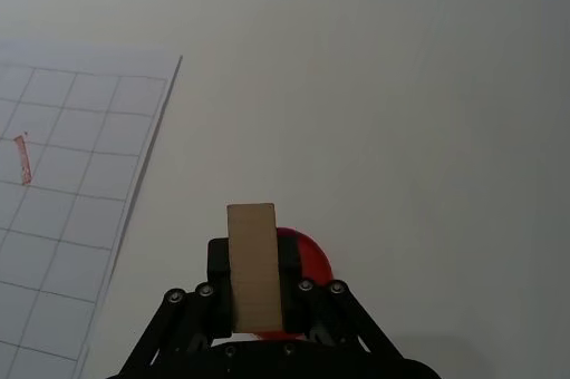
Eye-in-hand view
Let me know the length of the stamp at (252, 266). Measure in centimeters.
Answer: Around 4.6 cm.
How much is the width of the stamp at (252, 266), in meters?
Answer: Around 0.017 m.
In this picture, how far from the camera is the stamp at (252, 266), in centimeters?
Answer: Around 16.0 cm.
